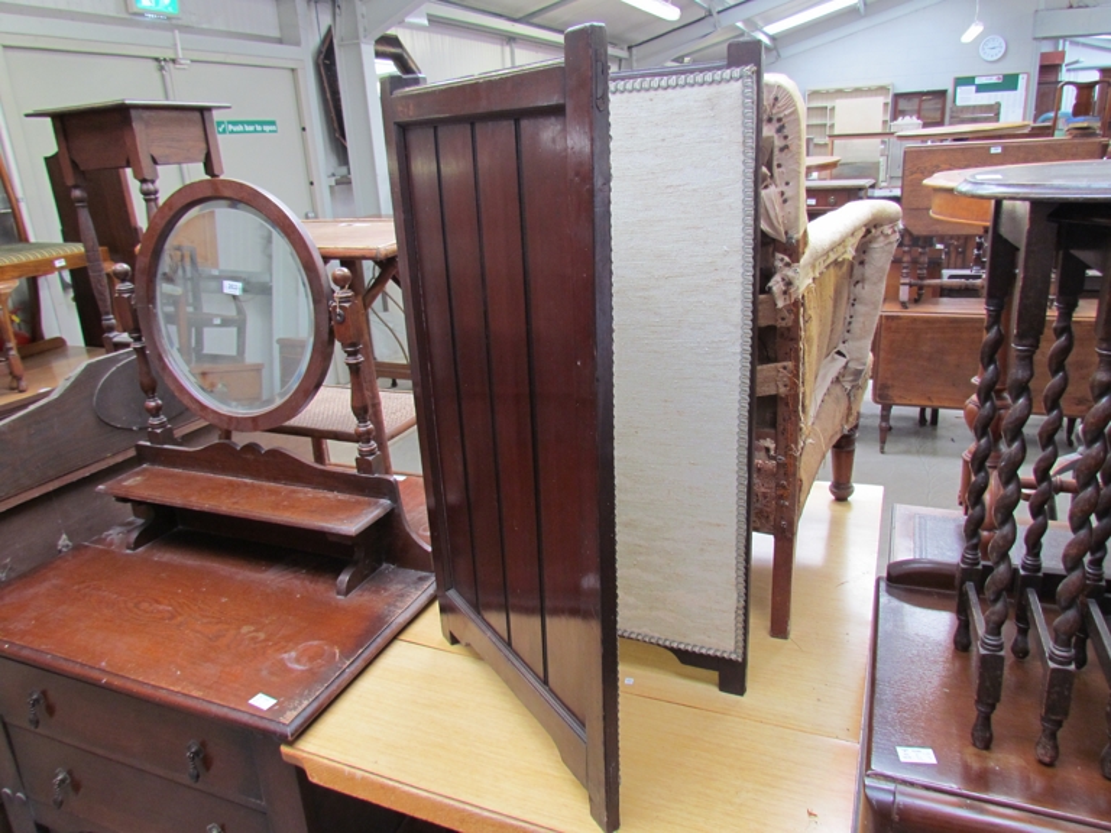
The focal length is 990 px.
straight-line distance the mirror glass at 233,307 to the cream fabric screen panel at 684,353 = 2.9 feet
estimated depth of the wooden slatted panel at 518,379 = 4.2 feet
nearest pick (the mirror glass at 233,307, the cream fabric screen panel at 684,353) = the cream fabric screen panel
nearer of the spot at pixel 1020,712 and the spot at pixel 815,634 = the spot at pixel 1020,712
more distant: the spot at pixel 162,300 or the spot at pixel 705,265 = the spot at pixel 162,300
